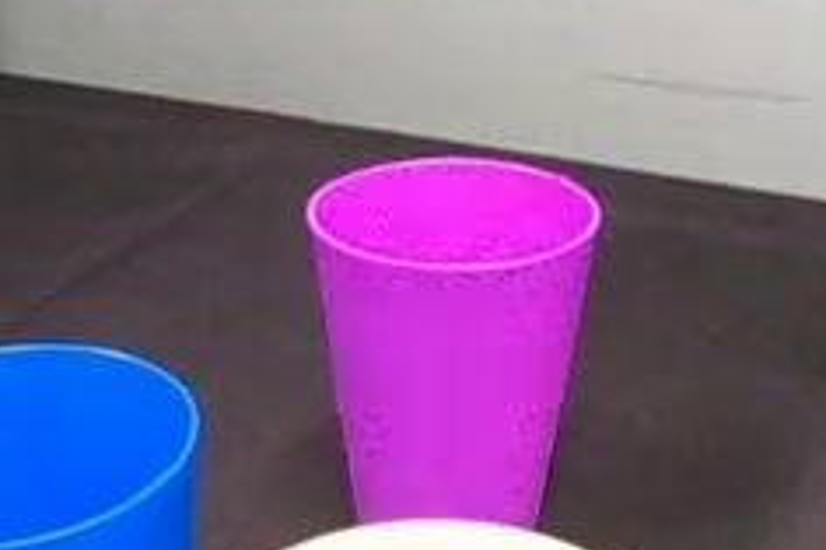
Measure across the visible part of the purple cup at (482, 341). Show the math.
True size: about 5.3 cm
Endpoints: (330, 341), (575, 341)
Apparent size = 575 - 330 = 245 px
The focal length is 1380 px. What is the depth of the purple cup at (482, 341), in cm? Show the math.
Distance = focal length * true size / apparent size = 1380 * 5.3 / 245 = 29.9 cm
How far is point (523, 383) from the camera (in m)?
0.295
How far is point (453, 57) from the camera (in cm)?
85.1
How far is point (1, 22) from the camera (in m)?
1.043
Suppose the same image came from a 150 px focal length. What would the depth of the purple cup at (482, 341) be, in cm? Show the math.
Distance = focal length * true size / apparent size = 150 * 5.3 / 245 = 3.2 cm
